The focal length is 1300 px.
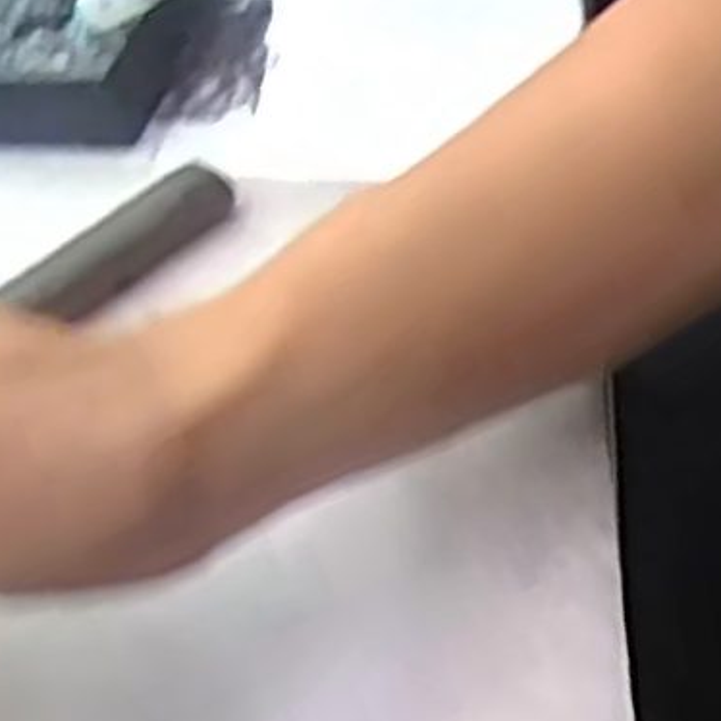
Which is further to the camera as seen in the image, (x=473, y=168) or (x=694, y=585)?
(x=694, y=585)

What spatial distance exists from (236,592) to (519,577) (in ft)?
0.243

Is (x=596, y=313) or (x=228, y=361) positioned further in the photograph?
(x=596, y=313)

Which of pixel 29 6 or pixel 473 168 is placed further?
pixel 29 6

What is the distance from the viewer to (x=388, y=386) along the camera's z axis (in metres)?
0.302

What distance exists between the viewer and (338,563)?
357mm

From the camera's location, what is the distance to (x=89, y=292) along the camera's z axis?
429 mm

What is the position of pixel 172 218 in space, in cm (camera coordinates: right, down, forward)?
(-6.2, -4.8, 43.9)

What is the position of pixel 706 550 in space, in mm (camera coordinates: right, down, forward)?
(134, 73, 507)

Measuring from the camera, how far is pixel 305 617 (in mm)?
350

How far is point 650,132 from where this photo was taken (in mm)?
319

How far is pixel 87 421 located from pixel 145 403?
0.013 m

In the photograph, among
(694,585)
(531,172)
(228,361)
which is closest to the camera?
(228,361)

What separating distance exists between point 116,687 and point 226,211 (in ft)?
0.548

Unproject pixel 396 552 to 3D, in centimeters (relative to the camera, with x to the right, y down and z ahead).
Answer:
(1.0, 5.0, 35.8)

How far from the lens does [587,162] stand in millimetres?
318

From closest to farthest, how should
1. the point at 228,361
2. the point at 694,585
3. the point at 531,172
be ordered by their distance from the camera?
the point at 228,361, the point at 531,172, the point at 694,585

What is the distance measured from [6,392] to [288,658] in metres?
0.122

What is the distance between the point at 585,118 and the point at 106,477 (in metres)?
0.149

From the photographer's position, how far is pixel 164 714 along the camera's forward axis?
0.338m

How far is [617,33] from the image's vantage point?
344 mm

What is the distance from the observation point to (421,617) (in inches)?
13.74
